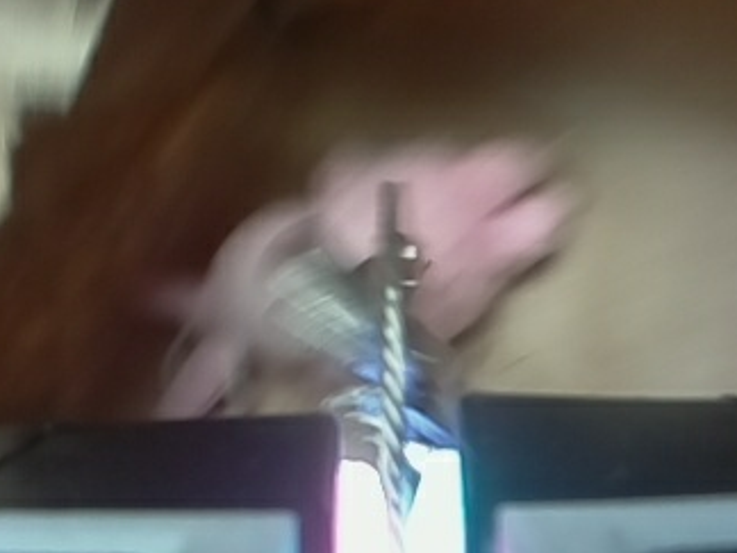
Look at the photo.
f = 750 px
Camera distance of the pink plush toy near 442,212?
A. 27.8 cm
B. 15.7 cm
B.
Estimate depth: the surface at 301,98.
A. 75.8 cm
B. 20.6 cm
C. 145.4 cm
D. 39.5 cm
B.
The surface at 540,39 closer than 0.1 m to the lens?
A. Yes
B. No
B.
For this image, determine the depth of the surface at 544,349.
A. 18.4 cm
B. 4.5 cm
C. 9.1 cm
A.
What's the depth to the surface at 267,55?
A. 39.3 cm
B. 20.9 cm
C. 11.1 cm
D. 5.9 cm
B.
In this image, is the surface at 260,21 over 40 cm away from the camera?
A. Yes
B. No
B.
